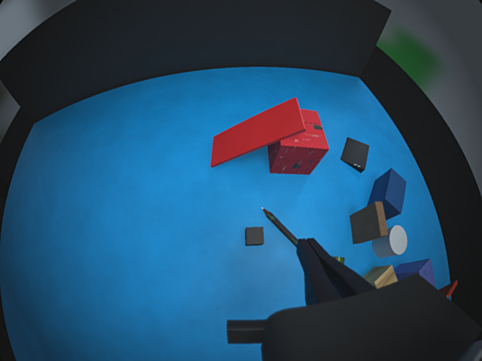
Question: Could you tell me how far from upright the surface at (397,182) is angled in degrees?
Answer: 90

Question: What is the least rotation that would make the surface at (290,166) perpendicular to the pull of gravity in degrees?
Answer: 90

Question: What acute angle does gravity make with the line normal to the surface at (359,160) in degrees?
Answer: 16

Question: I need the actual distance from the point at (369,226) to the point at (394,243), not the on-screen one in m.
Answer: 0.064

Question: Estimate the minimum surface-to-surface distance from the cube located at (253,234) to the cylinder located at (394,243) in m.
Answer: 0.199

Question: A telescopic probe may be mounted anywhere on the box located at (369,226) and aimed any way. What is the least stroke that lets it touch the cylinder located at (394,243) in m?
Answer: 0.029

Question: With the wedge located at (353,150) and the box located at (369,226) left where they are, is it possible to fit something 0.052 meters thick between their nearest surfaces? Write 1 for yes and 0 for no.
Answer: 1

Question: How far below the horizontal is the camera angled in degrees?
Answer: 64

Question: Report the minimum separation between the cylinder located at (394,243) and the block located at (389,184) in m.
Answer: 0.018

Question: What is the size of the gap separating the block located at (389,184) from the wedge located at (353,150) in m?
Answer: 0.037

